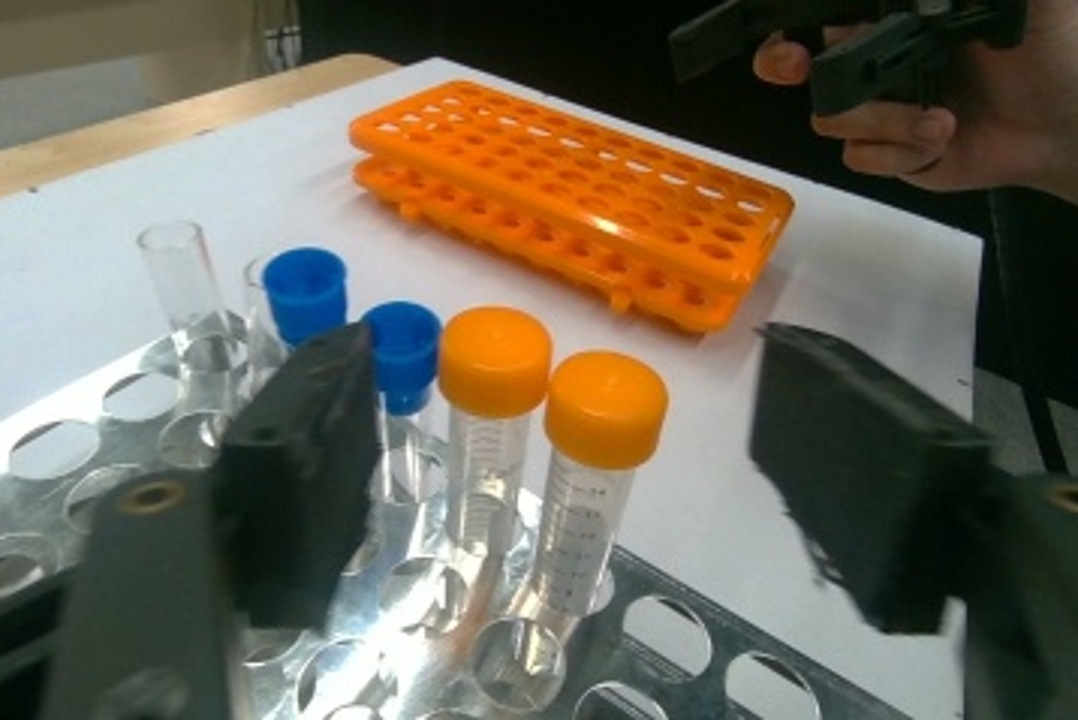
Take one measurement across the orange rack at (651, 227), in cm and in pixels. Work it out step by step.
Real size ≈ 23.9 cm
Edge pixels: (351, 126), (760, 271)
Apparent size = sqrt((760 - 351)^2 + (271 - 126)^2) = 434 px
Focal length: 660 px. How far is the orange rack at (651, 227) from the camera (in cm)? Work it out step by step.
Depth = focal length * real size / apparent size = 660 * 23.9 / 434 = 36.3 cm
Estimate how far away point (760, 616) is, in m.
0.227
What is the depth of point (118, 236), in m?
0.351
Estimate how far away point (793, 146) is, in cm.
102.8
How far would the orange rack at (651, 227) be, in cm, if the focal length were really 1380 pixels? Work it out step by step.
Depth = focal length * real size / apparent size = 1380 * 23.9 / 434 = 76.0 cm
